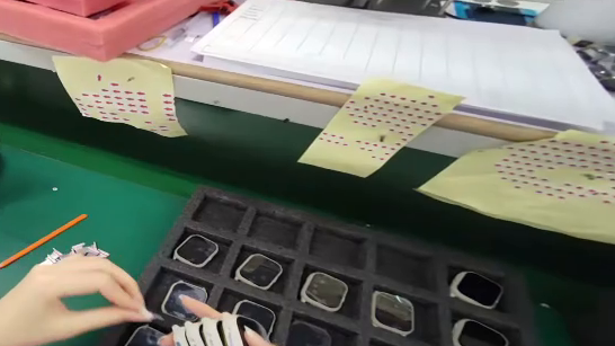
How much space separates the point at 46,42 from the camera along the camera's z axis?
28.4 cm

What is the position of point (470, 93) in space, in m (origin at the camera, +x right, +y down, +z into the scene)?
(0.108, -0.078, 0.369)

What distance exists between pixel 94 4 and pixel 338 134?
0.862ft

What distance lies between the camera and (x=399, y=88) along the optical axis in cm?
33.3

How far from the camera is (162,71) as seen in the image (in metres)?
0.327

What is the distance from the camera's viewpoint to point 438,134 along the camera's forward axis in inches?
14.59

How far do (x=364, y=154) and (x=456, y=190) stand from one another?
9.3cm

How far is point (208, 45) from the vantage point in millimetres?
344

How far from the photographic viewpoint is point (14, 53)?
31.0 cm

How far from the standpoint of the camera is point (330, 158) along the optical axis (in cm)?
39.4

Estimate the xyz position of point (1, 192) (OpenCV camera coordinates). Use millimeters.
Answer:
(-394, 32, 381)

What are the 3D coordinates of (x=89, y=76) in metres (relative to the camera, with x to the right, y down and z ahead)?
(-0.212, -0.142, 0.337)

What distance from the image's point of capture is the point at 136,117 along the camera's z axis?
383 millimetres

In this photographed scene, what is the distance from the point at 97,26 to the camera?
0.885 ft
